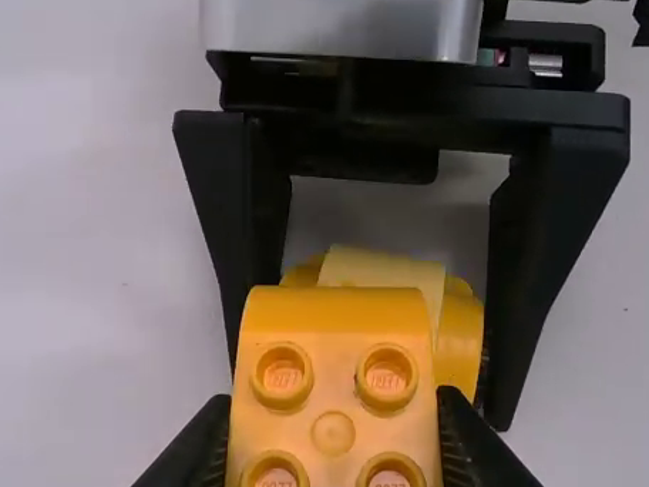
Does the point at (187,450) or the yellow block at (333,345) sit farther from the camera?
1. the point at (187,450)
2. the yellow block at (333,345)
2
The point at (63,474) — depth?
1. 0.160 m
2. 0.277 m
1
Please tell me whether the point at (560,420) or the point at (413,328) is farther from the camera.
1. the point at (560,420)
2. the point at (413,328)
1
